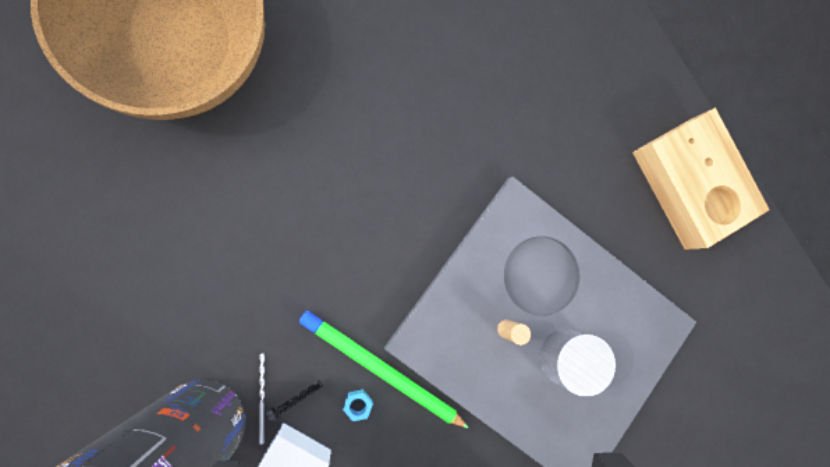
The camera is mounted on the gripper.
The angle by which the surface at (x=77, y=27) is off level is 46 degrees.
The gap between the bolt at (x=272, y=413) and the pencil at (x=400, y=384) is 23 mm.
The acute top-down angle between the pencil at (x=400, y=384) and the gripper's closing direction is 36 degrees.
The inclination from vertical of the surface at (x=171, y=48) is 90 degrees.
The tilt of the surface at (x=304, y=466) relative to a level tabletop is 0 degrees.
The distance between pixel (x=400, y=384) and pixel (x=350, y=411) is 36 mm.
